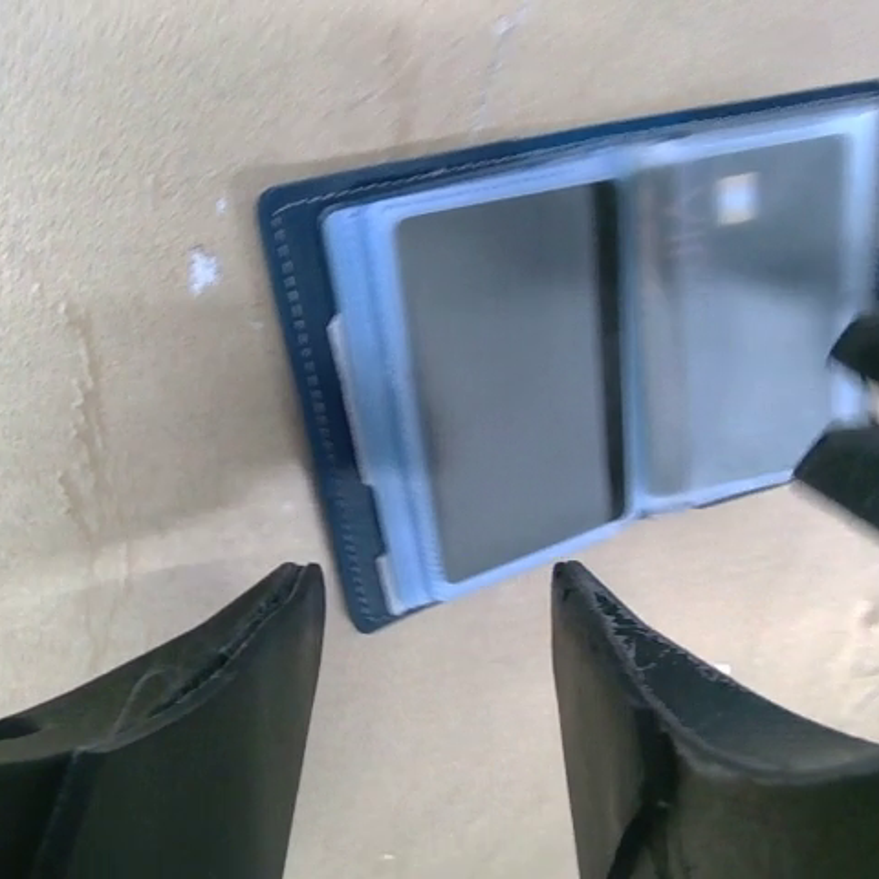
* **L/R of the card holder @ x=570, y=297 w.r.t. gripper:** Right.
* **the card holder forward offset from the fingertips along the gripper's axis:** 6 centimetres.
